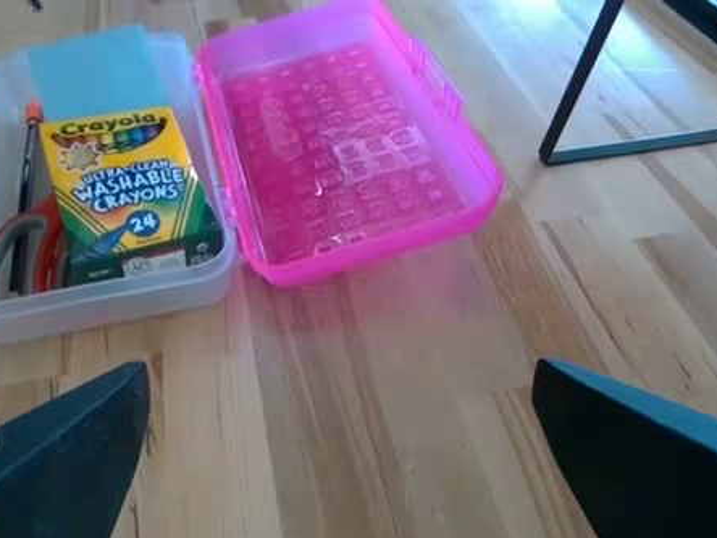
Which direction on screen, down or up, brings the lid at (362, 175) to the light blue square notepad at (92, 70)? up
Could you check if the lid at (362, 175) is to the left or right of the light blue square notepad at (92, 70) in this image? right
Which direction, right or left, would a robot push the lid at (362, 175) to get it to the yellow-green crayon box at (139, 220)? left
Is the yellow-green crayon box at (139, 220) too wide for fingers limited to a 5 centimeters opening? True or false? true
